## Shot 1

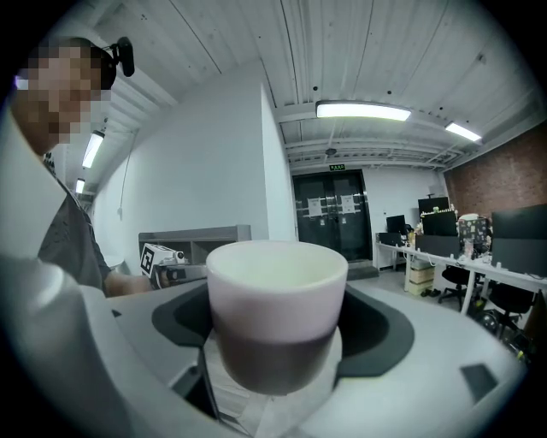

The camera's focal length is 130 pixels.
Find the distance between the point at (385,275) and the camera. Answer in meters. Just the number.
2.39
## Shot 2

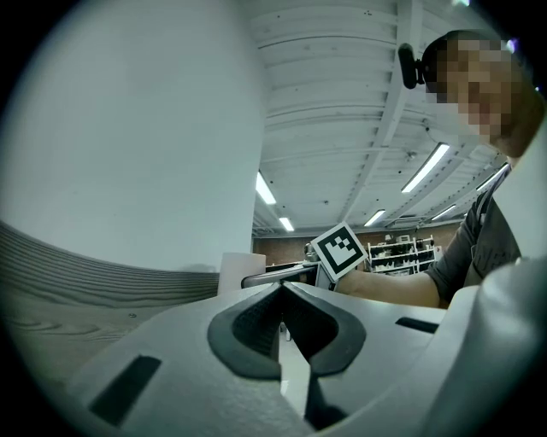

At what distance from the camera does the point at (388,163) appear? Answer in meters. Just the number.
1.76
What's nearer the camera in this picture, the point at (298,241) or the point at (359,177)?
point at (359,177)
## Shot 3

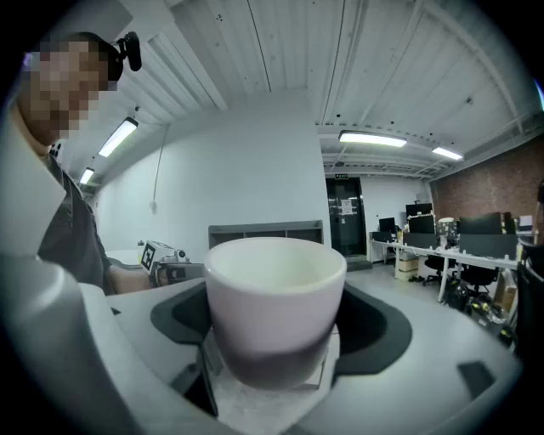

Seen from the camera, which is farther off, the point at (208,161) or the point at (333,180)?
point at (333,180)
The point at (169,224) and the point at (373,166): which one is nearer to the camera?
point at (169,224)
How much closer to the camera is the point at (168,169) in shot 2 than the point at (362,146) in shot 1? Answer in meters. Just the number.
1.83
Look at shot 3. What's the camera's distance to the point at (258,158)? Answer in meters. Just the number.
1.13
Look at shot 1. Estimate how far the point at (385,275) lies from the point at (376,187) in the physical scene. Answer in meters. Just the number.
2.24
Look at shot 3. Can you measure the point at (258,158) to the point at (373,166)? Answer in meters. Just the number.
3.85
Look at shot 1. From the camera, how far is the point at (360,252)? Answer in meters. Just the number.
2.97
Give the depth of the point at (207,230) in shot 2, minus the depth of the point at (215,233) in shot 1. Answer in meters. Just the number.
-0.37
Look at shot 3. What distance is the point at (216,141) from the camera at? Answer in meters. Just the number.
1.23
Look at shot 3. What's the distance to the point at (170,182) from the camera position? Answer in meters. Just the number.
1.29
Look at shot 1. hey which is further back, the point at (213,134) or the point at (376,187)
point at (376,187)
